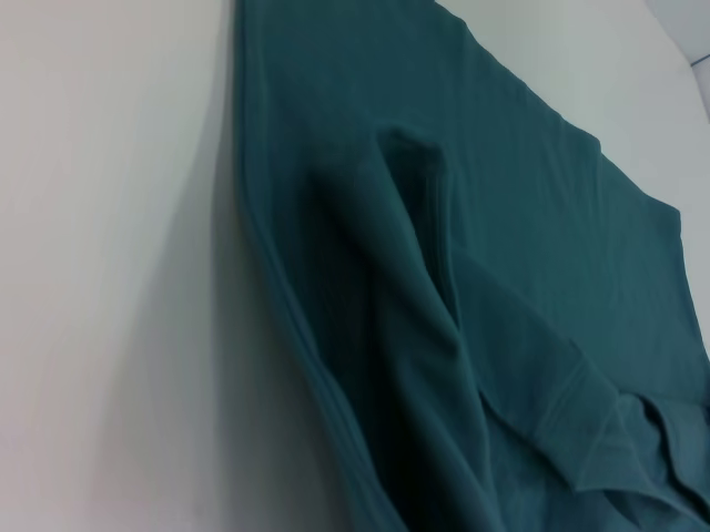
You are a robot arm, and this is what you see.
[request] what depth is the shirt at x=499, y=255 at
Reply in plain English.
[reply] I'd say 40.8 cm.
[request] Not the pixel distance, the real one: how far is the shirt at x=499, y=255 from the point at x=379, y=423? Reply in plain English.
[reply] I'd say 17.1 cm.
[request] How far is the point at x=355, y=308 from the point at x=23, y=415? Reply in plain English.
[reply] roughly 13.9 cm
